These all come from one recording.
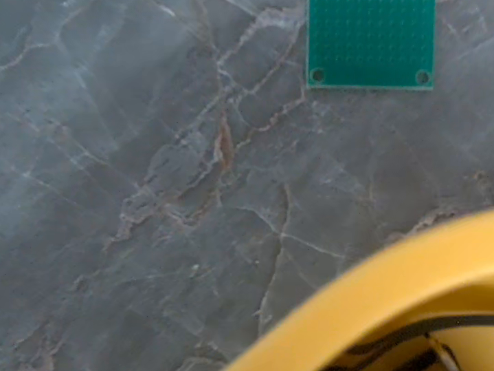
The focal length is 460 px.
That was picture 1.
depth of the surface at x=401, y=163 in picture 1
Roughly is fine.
10 centimeters

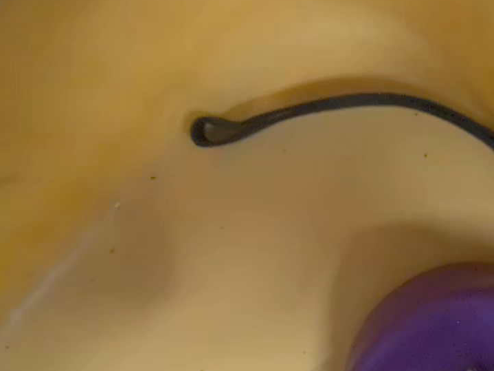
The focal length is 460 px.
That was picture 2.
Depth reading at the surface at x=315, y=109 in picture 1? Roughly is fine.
11 centimeters

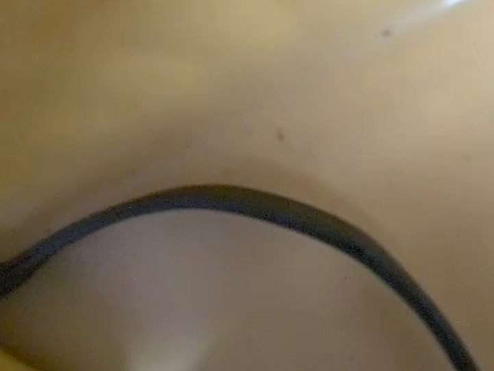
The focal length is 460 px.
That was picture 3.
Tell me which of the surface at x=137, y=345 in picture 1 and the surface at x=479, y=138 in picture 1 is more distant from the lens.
the surface at x=137, y=345 in picture 1

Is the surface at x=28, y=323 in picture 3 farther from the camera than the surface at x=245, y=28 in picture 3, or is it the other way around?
the surface at x=28, y=323 in picture 3

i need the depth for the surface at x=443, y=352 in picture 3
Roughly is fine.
8 centimeters

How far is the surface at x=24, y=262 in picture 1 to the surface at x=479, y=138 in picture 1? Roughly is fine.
11 centimeters

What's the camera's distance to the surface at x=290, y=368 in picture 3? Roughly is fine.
9 centimeters

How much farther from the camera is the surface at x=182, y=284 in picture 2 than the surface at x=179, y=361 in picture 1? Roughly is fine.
2 centimeters

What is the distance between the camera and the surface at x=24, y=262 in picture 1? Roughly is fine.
13 centimeters

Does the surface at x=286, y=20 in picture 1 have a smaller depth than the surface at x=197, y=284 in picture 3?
no

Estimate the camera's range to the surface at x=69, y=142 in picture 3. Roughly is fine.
9 centimeters

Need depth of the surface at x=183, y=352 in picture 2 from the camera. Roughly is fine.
14 centimeters

